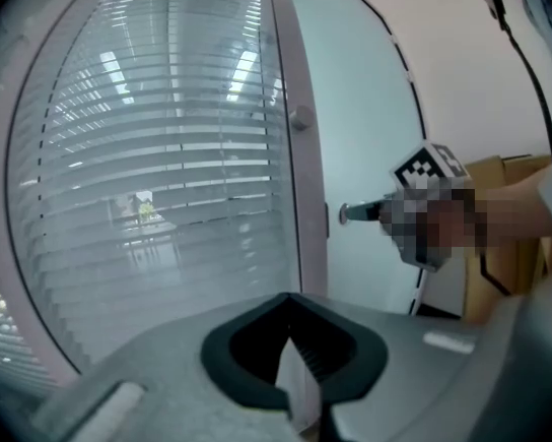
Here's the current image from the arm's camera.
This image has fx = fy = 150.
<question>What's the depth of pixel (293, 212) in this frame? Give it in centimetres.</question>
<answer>19.3 centimetres</answer>
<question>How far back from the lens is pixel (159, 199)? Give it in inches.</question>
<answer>5.2 inches</answer>
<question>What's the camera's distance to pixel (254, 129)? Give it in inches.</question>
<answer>6.5 inches</answer>
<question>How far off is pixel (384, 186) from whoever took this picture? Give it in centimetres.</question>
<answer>36.0 centimetres</answer>
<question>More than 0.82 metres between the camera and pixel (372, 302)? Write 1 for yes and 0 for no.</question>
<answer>0</answer>
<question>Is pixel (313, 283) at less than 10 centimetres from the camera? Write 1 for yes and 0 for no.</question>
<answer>0</answer>
